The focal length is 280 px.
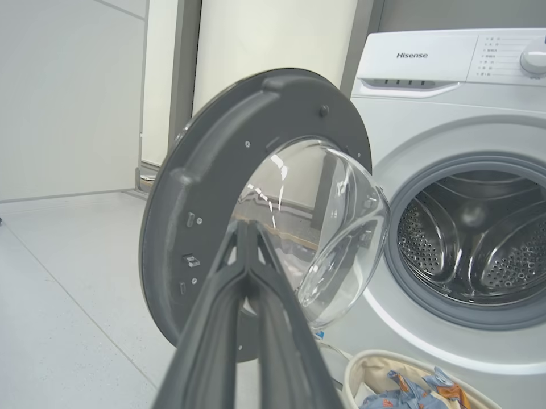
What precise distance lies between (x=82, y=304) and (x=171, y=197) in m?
0.90

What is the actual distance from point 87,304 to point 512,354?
1157mm

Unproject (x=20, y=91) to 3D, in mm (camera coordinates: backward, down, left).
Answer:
(-1281, -573, 1269)

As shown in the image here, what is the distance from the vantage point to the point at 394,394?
0.55 m

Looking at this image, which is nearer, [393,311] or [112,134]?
[393,311]

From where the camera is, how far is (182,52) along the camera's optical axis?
1976mm

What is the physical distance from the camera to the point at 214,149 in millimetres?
303

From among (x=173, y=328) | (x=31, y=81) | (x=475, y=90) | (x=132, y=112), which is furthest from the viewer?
(x=132, y=112)

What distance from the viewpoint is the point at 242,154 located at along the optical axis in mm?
327

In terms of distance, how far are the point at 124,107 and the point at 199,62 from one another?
0.69 meters

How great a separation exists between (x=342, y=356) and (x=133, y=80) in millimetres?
1911

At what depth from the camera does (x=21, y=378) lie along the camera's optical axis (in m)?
0.63

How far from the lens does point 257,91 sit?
336mm

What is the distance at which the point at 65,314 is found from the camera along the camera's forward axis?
2.816ft

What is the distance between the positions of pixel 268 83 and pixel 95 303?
3.226 feet

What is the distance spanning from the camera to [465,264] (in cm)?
85.2

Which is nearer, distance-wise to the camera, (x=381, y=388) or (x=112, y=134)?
(x=381, y=388)

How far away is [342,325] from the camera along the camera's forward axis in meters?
0.72

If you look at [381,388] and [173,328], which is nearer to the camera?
[173,328]

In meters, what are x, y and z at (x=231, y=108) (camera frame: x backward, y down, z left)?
(-0.320, -0.111, 0.048)

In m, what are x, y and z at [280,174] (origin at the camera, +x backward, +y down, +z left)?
(-0.360, -0.037, -0.009)

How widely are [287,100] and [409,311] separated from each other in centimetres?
55.2

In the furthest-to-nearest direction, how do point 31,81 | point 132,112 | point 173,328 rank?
1. point 132,112
2. point 31,81
3. point 173,328
